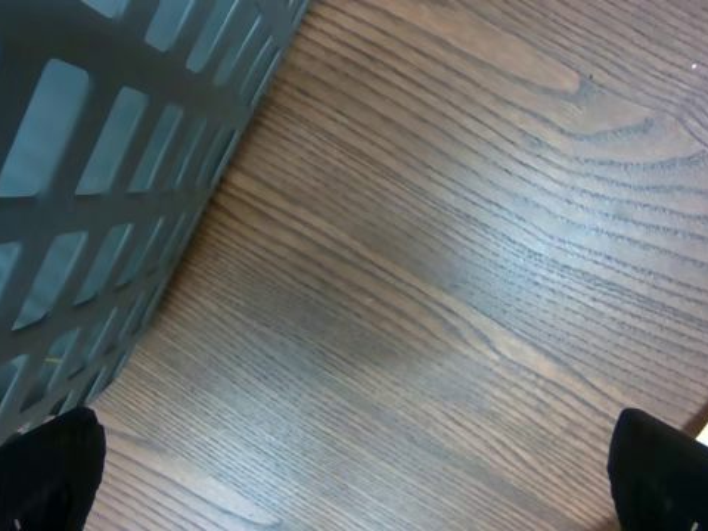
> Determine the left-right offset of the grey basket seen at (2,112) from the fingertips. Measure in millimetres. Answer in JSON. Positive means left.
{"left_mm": 54}
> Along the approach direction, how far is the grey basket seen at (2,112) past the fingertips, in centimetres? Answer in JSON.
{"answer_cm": 0.6}
